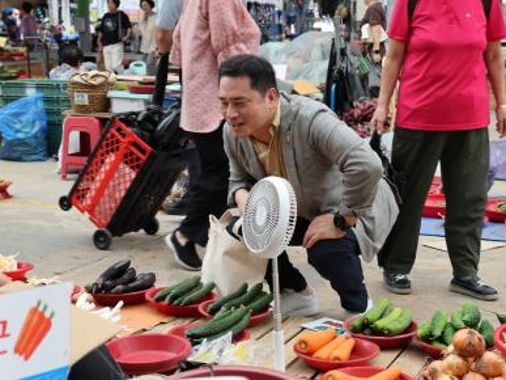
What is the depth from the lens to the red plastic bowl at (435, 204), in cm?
659.8
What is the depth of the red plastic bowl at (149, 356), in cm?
332.8
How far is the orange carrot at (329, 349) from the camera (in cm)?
326.8
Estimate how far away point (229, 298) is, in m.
3.79
